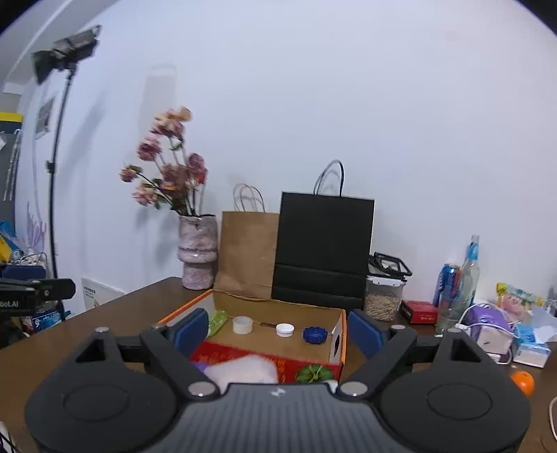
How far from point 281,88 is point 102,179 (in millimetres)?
941

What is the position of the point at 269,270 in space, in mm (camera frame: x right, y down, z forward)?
(-28, 55, 751)

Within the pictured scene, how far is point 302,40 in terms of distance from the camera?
0.675m

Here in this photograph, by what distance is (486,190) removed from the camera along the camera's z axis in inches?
23.44

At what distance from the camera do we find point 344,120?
696 millimetres

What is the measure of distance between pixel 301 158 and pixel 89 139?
3.872ft

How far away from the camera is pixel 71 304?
50.51 inches

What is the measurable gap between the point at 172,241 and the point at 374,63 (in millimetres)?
961

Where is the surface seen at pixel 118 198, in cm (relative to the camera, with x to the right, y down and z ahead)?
(-73.5, -24.5, 100.2)

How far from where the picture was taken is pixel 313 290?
69.2 cm

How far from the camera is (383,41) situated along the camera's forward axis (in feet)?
1.963

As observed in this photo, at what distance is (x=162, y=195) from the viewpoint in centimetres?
76.1

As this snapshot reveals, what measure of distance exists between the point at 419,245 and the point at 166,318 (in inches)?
27.30

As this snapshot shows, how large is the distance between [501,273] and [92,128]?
1.939 meters

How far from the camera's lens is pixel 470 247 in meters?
0.617

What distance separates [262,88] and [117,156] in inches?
29.16

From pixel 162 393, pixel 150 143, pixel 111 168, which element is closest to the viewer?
pixel 162 393

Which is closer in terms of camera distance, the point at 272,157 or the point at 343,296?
the point at 343,296

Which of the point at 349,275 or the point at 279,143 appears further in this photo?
the point at 279,143

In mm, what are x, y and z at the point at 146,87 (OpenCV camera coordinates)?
(-597, -734, 878)

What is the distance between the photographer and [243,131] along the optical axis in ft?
2.593

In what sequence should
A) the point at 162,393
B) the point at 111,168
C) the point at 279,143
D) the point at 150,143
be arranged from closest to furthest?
the point at 162,393 → the point at 150,143 → the point at 279,143 → the point at 111,168

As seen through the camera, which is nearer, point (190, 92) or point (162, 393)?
point (162, 393)
